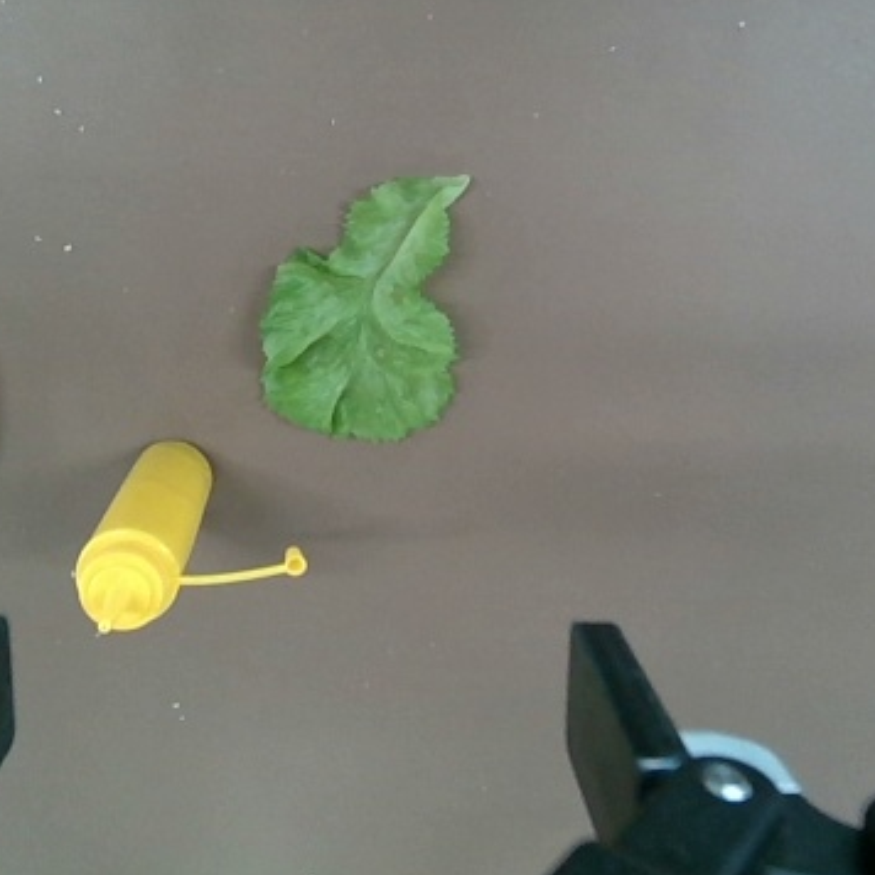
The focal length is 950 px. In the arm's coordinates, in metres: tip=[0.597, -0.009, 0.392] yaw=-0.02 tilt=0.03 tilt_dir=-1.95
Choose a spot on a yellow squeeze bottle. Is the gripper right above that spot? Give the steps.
Yellow squeeze bottle: at (129, 576)
Where the gripper would land: (344, 308)
Offset right in the image ≈ -0.096 m
Offset up in the image ≈ -0.099 m
Image right, in the arm's axes = (cos(yaw), sin(yaw)) = (cos(-0.02), sin(-0.02)) = (1.000, -0.020)
Image up, in the arm's axes = (-sin(yaw), cos(yaw)) = (0.020, 1.000)
Move = offset right * image right + offset up * image up = -0.096 * (1.000, -0.020) + (-0.099) * (0.020, 1.000) = (-0.098, -0.097) m
New position = tip + move = (0.597, -0.009) + (-0.098, -0.097) = (0.499, -0.106) m
Distance to move = sqrt((-0.098)^2 + (-0.097)^2) = 0.138 m
Lined up (within 0.02 m)? 0.138 >= 0.02, so no
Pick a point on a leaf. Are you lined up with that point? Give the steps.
Leaf: at (360, 345)
Where the gripper would land: (344, 308)
Offset right in the image ≈ 0.008 m
Offset up in the image ≈ -0.023 m
Image right, in the arm's axes = (cos(yaw), sin(yaw)) = (cos(-0.02), sin(-0.02)) = (1.000, -0.020)
Image up, in the arm's axes = (-sin(yaw), cos(yaw)) = (0.020, 1.000)
Move = offset right * image right + offset up * image up = 0.008 * (1.000, -0.020) + (-0.023) * (0.020, 1.000) = (0.008, -0.023) m
New position = tip + move = (0.597, -0.009) + (0.008, -0.023) = (0.605, -0.032) m
Distance to move = sqrt(0.008^2 + (-0.023)^2) = 0.024 m
Lined up (within 0.02 m)? 0.024 >= 0.02, so no
